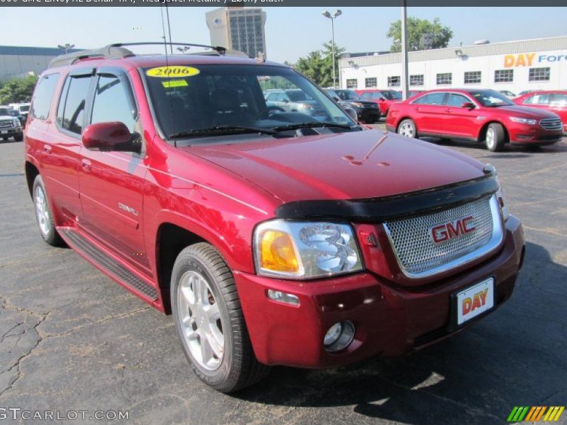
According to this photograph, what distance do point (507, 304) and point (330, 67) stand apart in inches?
2588

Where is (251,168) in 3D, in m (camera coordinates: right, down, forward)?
(-0.16, -0.23, 2.60)

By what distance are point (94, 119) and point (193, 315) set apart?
199 cm

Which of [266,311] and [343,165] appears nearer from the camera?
[266,311]

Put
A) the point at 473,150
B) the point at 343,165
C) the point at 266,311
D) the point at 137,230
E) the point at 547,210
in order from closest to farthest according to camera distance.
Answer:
the point at 266,311, the point at 343,165, the point at 137,230, the point at 547,210, the point at 473,150

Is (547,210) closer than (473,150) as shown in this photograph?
Yes

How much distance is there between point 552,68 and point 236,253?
44.2 meters

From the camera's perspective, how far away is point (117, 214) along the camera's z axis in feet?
11.5

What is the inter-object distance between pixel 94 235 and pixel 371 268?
2782 millimetres

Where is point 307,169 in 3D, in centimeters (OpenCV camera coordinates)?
(13, -22, 260)

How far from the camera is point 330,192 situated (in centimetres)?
235

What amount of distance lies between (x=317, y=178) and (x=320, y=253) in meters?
0.45

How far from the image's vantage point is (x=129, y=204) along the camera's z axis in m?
3.28

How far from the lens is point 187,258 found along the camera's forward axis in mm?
2661

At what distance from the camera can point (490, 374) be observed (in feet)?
9.29

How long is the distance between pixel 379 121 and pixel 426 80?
2653cm

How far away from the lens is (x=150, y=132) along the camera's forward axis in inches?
124

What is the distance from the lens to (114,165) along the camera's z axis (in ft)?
11.3

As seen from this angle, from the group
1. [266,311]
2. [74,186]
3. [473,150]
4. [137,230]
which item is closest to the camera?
[266,311]

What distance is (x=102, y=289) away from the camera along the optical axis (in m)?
4.29

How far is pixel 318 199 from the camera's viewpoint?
7.51 ft

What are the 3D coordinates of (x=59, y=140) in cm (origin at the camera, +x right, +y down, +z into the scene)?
(-203, -65, 451)

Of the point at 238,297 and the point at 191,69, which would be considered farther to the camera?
the point at 191,69
